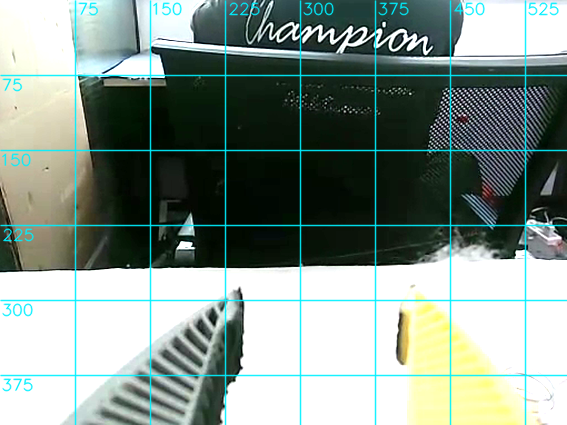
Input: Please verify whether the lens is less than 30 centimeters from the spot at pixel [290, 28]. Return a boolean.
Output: False
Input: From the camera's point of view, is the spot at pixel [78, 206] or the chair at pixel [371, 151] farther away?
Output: The spot at pixel [78, 206]
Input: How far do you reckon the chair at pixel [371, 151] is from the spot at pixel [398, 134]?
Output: About 3.6 centimeters
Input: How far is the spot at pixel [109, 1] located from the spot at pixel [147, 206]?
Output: About 70.9 centimeters
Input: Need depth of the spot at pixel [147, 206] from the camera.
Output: About 186.2 centimeters
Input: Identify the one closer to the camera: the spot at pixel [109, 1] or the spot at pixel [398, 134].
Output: The spot at pixel [398, 134]
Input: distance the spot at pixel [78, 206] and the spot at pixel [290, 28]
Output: About 76.9 centimeters
